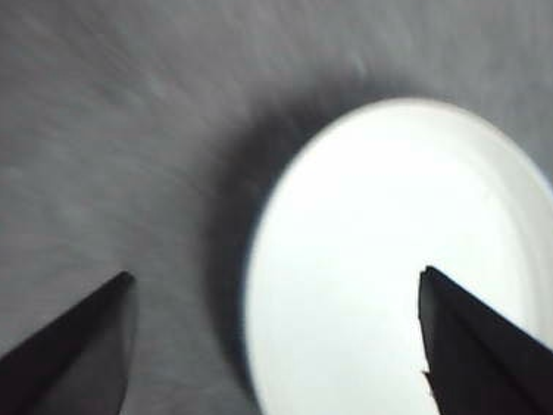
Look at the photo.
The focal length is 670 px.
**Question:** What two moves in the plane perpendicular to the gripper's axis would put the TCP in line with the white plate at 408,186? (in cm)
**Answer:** 6.5 centimetres to the right, 7.6 centimetres down

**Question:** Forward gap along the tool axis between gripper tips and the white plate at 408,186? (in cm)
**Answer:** about 20.5 centimetres

